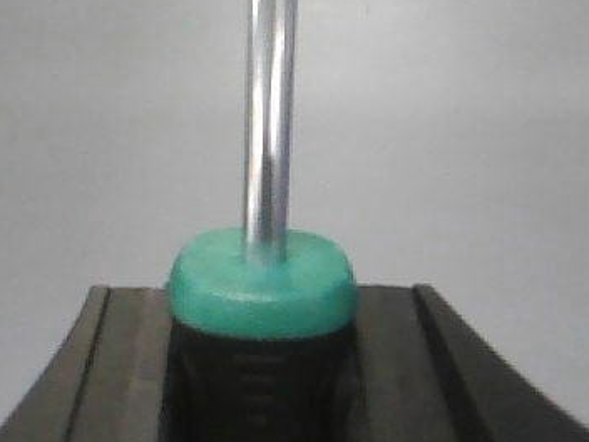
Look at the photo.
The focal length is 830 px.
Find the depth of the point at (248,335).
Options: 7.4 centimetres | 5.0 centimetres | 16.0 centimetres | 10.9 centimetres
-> 10.9 centimetres
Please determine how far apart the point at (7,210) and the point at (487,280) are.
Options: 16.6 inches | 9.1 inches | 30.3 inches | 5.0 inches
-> 30.3 inches
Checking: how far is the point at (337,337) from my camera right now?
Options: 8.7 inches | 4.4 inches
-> 4.4 inches
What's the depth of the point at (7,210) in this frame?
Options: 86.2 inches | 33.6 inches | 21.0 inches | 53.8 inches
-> 53.8 inches
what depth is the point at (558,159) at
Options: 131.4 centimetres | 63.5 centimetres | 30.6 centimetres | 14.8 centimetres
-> 131.4 centimetres
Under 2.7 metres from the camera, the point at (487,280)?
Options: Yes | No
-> Yes
